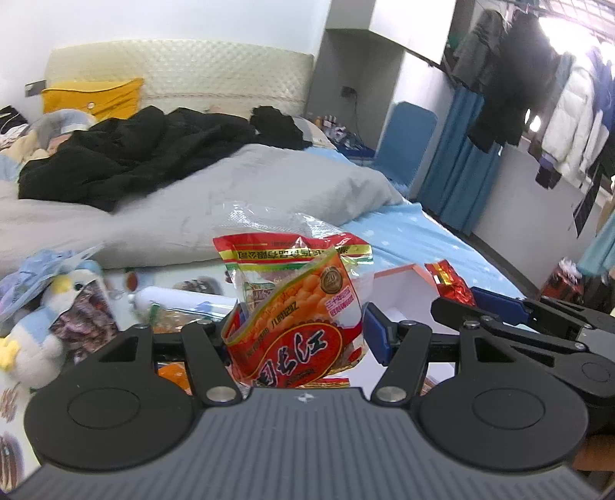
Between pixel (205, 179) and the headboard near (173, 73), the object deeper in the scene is the headboard near (173, 73).
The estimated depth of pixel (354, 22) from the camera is 4.6 ft.
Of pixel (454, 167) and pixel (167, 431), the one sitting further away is pixel (454, 167).
